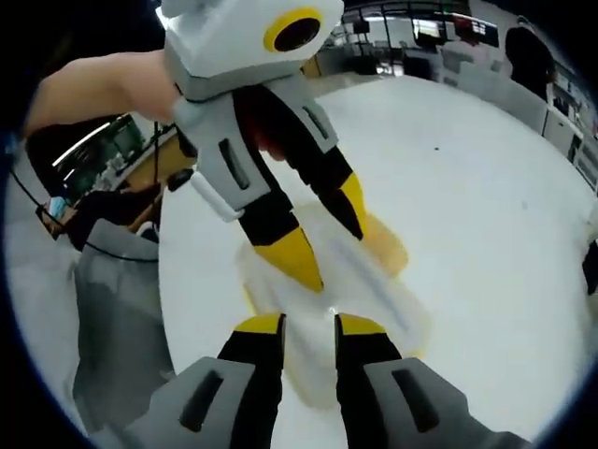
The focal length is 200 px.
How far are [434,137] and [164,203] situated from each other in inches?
27.89

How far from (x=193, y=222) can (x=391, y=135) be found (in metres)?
0.453

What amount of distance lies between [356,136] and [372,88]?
0.420 metres

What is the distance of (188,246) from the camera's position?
32.0 centimetres

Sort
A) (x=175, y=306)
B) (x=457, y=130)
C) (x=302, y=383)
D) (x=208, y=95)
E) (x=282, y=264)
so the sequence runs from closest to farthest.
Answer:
(x=208, y=95) → (x=282, y=264) → (x=302, y=383) → (x=175, y=306) → (x=457, y=130)

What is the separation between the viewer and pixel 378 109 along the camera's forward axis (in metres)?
0.456

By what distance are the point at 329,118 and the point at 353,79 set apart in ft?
13.611

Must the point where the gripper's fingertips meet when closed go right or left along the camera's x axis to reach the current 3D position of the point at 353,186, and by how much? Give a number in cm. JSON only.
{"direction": "right", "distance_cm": 1.9}

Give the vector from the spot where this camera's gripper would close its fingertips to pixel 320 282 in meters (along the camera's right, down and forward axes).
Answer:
(-0.004, -0.023, -0.014)

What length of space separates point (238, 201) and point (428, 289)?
20.5 centimetres

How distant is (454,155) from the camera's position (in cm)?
28.6

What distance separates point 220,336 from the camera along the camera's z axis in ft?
0.678

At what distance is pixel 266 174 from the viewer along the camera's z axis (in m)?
0.095

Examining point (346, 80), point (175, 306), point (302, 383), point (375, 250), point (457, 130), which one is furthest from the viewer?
point (346, 80)

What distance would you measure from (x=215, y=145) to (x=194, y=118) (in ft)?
0.058

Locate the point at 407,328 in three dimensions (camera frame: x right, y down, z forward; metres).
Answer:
(0.102, 0.103, 0.164)

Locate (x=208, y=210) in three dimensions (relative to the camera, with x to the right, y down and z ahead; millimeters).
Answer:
(-200, -33, 365)

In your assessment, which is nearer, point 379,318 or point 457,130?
point 379,318

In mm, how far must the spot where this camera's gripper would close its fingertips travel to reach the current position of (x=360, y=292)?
89

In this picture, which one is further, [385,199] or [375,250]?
[385,199]

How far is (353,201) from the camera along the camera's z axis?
13.0 centimetres

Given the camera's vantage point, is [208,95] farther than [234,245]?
No

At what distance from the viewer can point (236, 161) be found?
0.279 ft

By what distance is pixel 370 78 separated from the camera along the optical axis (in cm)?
319.1

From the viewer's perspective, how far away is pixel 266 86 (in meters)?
0.092

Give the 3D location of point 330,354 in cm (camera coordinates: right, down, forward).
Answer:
(2.3, 12.9, 17.1)

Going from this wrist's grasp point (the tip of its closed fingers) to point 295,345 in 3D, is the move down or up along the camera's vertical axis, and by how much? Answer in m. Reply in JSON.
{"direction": "down", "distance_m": 0.071}
